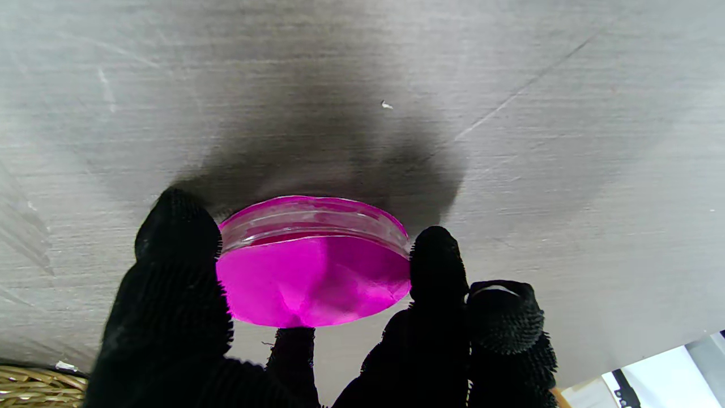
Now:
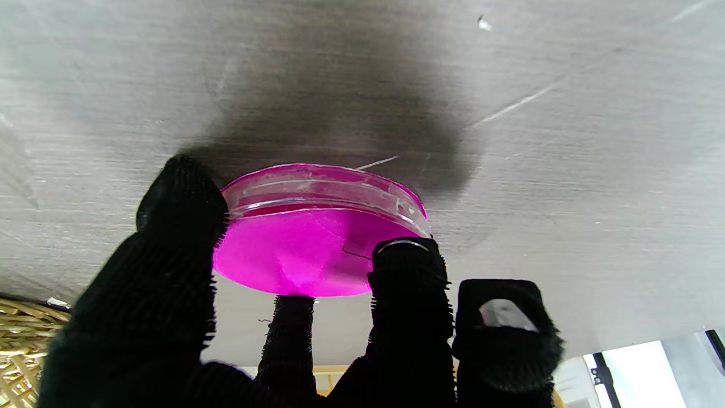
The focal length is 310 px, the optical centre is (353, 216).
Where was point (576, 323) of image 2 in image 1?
[578, 340]
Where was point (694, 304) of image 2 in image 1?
[685, 308]
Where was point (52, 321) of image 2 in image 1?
[60, 385]
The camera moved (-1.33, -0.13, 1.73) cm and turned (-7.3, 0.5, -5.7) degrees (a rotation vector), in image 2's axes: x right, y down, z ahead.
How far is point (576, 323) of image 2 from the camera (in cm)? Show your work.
Match in image 1: (578, 340)
Lens distortion: small
Corrected for the turn = (578, 340) rotated by (7.3, -0.5, 5.7) degrees = (553, 316)
Disparity in x = 553 - 576 = -23 px
Pixels from centre = 553 - 353 = 200 px
Depth = (focal length × move right - pixels from centre × move ahead) / disparity = (310 × (-1.33) - 200 × 1.73) / (-23) = (-412.3 - 346) / (-23) = -758.3 / (-23) = 33.0 cm
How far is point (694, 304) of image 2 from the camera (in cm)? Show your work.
Match in image 1: (685, 308)
Lens distortion: too large to triangulate
Depth by eye ≈ 27.2 cm
